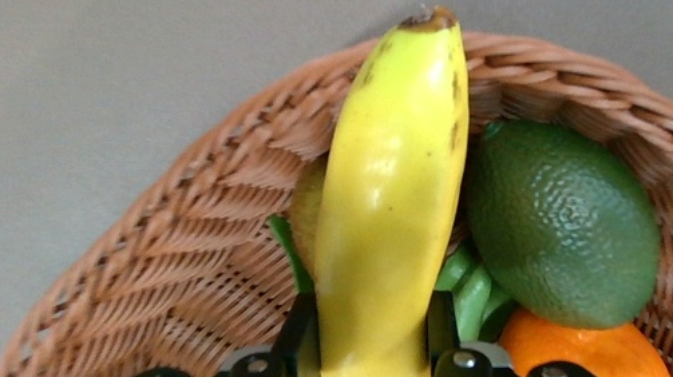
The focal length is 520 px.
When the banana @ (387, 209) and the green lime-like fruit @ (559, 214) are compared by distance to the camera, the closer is the banana.
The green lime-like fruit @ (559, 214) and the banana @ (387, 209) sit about 7 cm from each other.
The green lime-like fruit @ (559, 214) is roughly 7 cm across.
